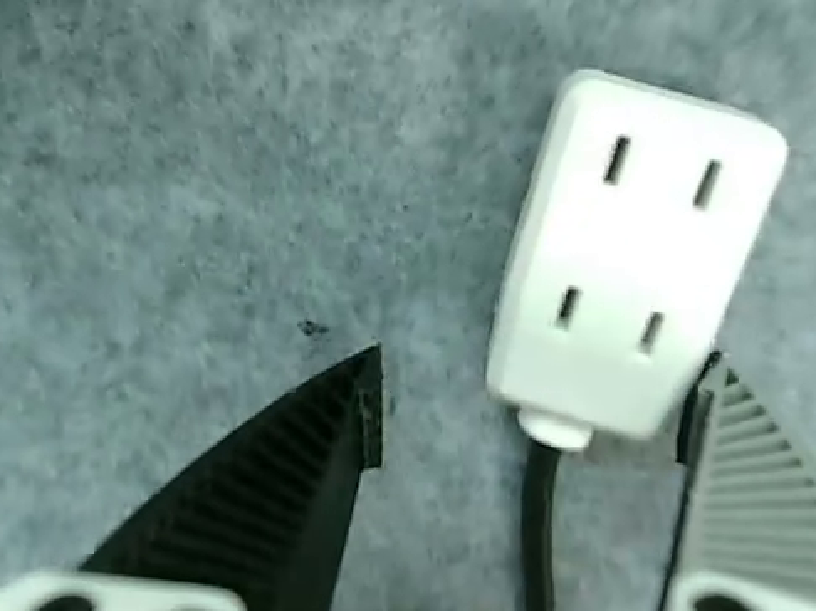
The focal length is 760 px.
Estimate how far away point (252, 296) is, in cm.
13.9
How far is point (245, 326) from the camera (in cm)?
14.1
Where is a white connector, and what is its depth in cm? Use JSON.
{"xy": [653, 178], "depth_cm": 10.2}
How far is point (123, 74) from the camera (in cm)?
13.4
